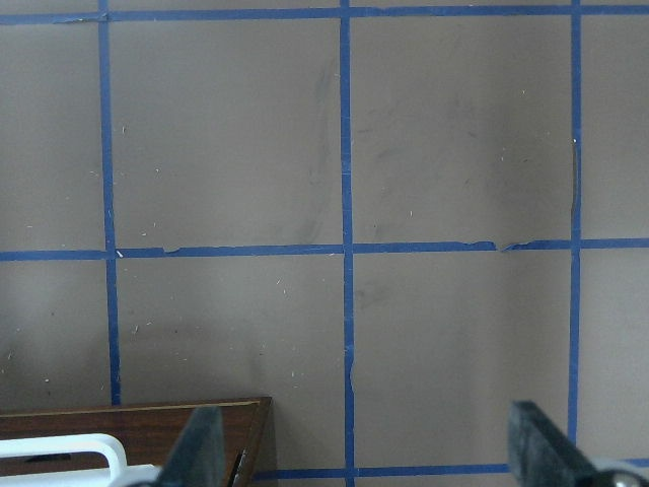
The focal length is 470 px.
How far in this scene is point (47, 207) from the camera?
18.92 inches

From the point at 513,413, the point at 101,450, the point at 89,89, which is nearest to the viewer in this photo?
the point at 513,413

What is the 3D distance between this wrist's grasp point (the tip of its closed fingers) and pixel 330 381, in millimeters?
347

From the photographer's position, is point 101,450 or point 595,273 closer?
point 101,450

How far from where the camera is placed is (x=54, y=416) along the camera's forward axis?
0.470 metres

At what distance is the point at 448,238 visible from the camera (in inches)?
19.26

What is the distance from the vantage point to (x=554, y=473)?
0.379ft

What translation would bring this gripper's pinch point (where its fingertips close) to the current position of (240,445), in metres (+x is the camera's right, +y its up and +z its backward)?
(-0.085, -0.114, -0.242)

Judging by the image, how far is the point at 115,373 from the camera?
0.491m

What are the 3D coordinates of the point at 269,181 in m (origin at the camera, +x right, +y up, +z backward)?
(-0.058, 0.065, -0.483)

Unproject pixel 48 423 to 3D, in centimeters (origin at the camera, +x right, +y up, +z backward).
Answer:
(-27.1, -17.4, -45.7)

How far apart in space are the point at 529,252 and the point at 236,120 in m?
0.332

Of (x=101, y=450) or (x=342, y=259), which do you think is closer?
(x=101, y=450)

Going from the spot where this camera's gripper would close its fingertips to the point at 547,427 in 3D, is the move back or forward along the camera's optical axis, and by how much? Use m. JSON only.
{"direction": "back", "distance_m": 0.034}

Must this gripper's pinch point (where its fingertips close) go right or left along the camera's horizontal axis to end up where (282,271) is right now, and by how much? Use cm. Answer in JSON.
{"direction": "left", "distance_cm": 5.7}

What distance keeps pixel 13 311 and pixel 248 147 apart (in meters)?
0.298

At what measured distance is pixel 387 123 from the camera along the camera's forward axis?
0.481m

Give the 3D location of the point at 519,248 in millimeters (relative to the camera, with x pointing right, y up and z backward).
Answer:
(202, -3, -491)

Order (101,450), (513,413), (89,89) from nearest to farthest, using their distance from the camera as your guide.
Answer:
1. (513,413)
2. (101,450)
3. (89,89)

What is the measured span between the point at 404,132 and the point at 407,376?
0.255 meters

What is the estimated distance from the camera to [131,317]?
0.489 meters

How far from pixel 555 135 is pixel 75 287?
0.519 m

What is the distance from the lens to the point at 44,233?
0.482 metres

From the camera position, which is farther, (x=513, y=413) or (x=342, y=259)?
(x=342, y=259)

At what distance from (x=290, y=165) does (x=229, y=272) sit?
0.415 ft

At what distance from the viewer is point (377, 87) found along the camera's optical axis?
1.570 ft

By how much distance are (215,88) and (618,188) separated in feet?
1.402
